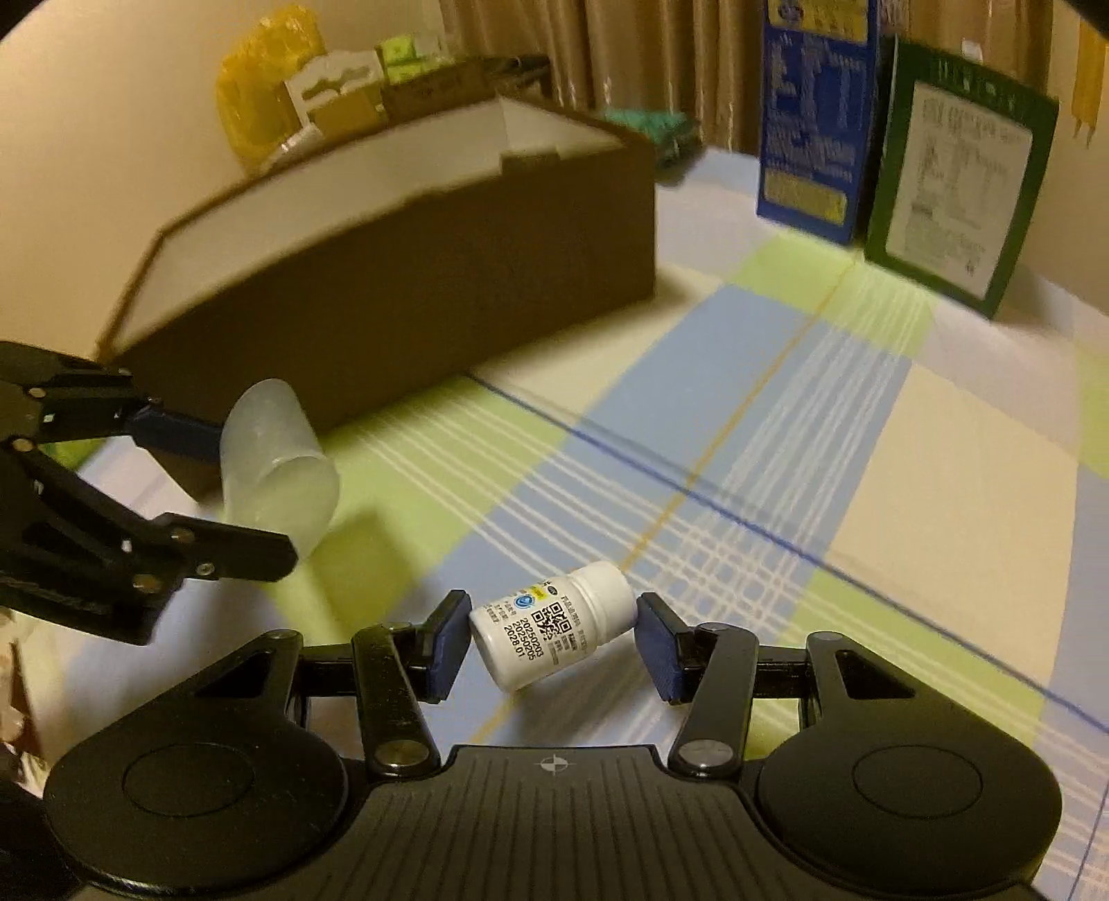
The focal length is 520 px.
What's the physical length of the small white bottle in cm?
=> approx. 4.3 centimetres
Would the small white bottle make it through a 1 centimetre-wide passage? Yes or no?
=> no
I'd like the distance from the camera to the small white bottle. Give it in cm.
=> approx. 12.9 centimetres
Camera-to-box at column 390, row 260 range in cm?
=> approx. 23.6 centimetres
